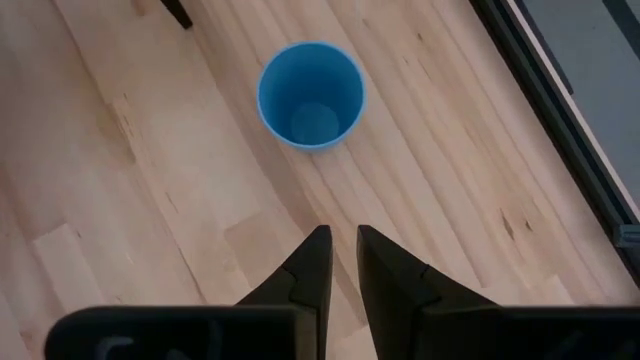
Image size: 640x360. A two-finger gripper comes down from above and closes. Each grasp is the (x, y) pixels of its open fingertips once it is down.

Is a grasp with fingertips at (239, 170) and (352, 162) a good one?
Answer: No

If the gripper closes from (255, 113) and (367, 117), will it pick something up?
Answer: Yes

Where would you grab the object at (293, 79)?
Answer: [[255, 111], [367, 102]]

